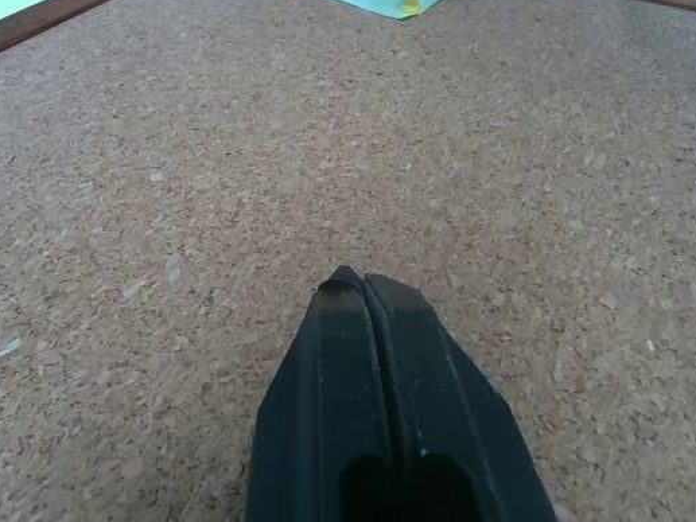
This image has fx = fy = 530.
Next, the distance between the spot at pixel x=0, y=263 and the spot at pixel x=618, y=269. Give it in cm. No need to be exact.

~14 centimeters

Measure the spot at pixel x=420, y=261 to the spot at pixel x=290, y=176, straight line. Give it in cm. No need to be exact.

Estimated: 4 centimeters.

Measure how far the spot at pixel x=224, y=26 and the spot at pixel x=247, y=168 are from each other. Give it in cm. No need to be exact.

roughly 8 centimeters

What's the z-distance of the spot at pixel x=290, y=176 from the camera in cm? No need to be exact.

The camera is 14 centimeters from the spot at pixel x=290, y=176.

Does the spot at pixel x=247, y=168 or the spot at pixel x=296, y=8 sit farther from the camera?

The spot at pixel x=296, y=8, I'd say.

